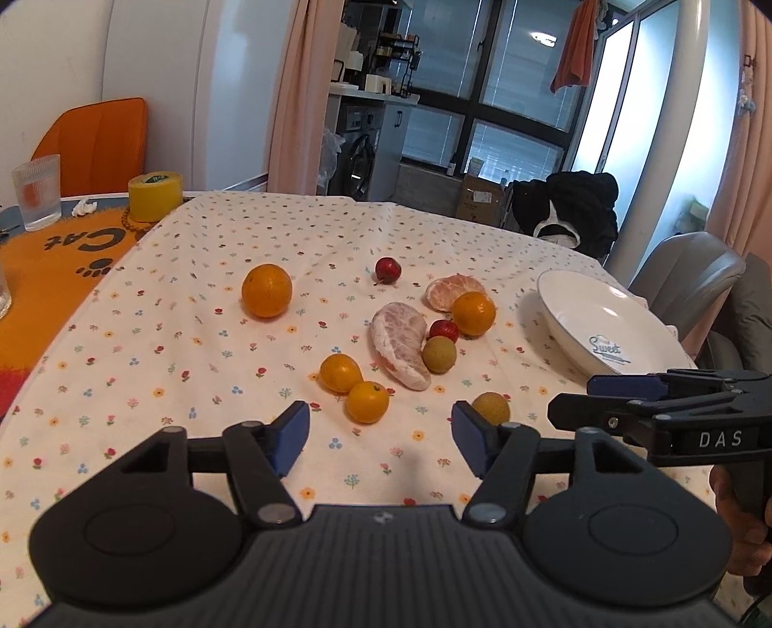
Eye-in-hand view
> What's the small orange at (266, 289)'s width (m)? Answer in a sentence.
The real width of the small orange at (266, 289) is roughly 0.039 metres.
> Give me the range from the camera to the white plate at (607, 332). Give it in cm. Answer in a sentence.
Seen from the camera, the white plate at (607, 332) lies at a depth of 35.8 centimetres.
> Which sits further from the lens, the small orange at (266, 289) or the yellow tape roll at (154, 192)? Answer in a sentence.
Between the small orange at (266, 289) and the yellow tape roll at (154, 192), the one that lies farther from the camera is the yellow tape roll.
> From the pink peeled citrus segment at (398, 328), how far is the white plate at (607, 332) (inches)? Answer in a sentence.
Between the pink peeled citrus segment at (398, 328) and the white plate at (607, 332), the distance is 10.4 inches.
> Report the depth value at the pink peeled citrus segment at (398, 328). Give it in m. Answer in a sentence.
The pink peeled citrus segment at (398, 328) is at a depth of 0.269 metres.
